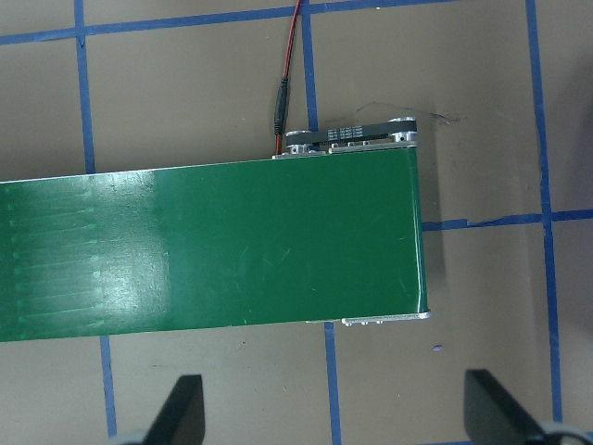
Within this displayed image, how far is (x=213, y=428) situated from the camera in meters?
0.466

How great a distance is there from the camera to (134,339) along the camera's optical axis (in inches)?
18.30

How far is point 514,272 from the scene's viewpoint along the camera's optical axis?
0.454 meters

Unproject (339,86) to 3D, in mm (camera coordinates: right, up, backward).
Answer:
(40, 140, -452)

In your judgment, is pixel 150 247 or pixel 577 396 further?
pixel 577 396

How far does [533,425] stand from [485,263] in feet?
1.209

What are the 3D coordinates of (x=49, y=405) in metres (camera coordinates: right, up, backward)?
(-0.279, -0.205, -0.469)

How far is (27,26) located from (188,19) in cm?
17.6

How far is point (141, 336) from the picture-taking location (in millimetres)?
465

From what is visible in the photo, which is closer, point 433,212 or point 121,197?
point 121,197

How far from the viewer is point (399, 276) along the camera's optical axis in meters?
0.391

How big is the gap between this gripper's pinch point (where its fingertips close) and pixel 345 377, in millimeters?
323

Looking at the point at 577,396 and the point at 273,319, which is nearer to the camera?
the point at 273,319

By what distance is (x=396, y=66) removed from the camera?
450 millimetres

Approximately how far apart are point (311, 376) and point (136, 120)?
33.4 centimetres

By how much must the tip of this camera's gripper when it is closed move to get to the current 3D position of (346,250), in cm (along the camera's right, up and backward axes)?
(2.9, 3.2, -23.3)

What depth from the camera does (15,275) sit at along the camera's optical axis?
40.0 cm

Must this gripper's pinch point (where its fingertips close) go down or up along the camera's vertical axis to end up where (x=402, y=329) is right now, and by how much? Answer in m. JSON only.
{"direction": "down", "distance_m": 0.058}

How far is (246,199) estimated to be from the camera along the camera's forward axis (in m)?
0.394

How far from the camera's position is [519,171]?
450 mm

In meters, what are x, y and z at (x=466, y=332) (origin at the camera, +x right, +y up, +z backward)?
(0.175, -0.120, -0.457)

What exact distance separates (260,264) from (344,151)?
12.8 centimetres

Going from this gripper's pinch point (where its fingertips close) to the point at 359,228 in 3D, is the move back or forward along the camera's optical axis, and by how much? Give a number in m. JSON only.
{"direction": "forward", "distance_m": 0.232}

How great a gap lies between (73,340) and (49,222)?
0.480 ft

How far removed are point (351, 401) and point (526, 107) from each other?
1.194 feet
